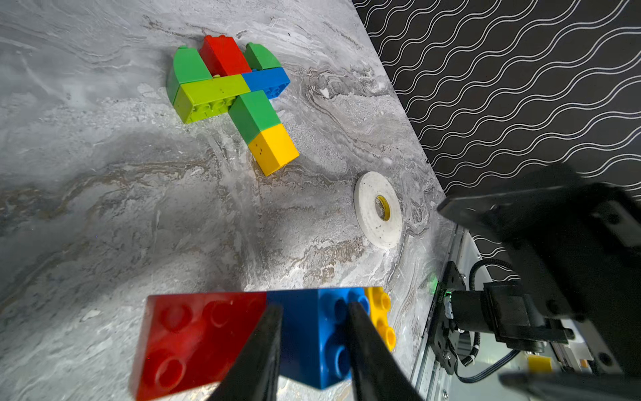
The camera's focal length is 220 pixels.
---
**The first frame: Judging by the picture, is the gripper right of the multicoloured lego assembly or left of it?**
right

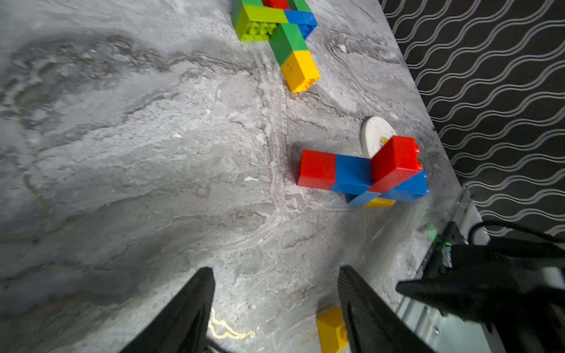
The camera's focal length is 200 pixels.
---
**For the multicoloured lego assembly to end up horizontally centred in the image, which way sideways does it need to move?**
left

